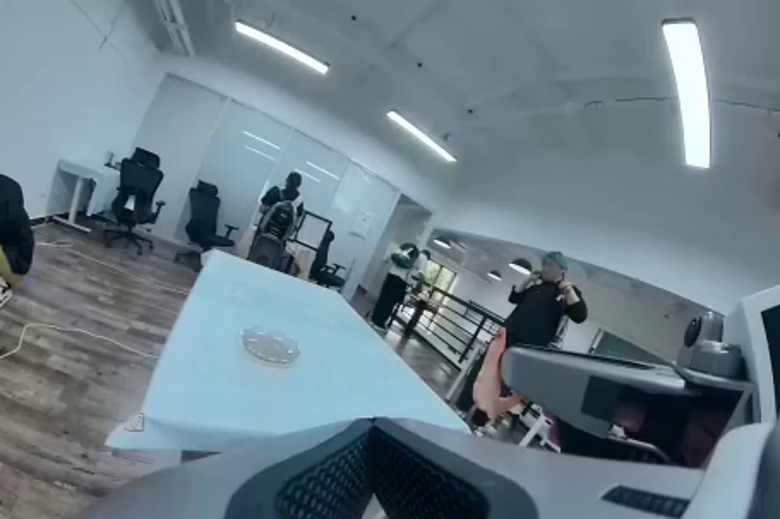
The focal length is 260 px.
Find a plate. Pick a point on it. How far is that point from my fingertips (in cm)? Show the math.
Where the fingertips would meet: pixel (382, 416), depth ≈ 11.0 cm
Plate: pixel (268, 346), depth ≈ 62.3 cm
Forward = object depth − fingertip depth = 62.3 − 11.0 = 51.3 cm
Right of the fingertips ≈ -25.2 cm
Down from the fingertips ≈ 7.2 cm
Straight-line distance = √(forward² + right² + down²) = √(51.3² + (-25.2)² + 7.2²) = 57.6 cm
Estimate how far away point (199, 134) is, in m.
2.845
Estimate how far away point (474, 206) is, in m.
4.314
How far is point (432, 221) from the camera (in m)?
5.045
